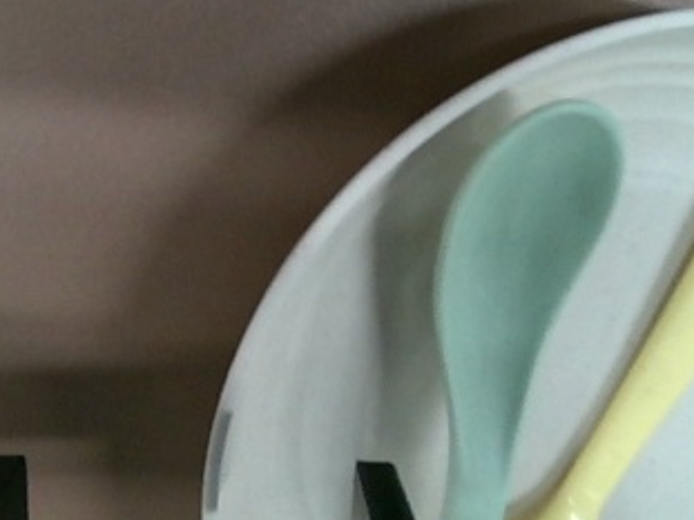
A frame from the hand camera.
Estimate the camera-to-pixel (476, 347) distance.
7.5 in
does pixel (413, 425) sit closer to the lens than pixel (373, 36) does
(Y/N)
N
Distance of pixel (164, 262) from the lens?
7.0 in
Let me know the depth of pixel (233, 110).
6.7 in
